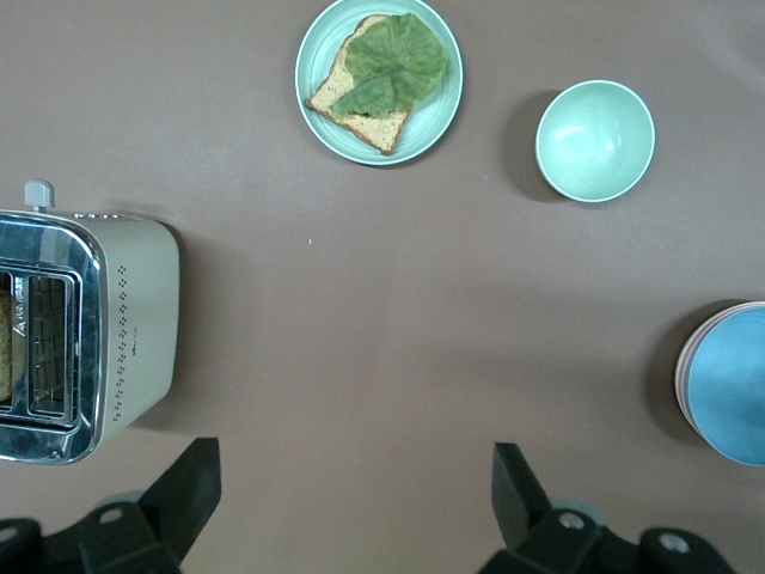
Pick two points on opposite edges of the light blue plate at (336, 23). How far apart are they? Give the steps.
True span: about 20.0 cm
Edges: (295, 82), (461, 82)
Span in the image = 461 - 295 = 166 px
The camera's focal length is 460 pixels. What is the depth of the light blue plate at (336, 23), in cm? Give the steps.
Depth = focal length * true span / span in the image = 460 * 20.0 / 166 = 55.4 cm
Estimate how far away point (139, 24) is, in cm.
56.8
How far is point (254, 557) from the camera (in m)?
0.669
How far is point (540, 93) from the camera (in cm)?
57.0
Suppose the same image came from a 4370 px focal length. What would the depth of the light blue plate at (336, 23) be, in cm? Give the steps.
Depth = focal length * true span / span in the image = 4370 * 20.0 / 166 = 526.5 cm
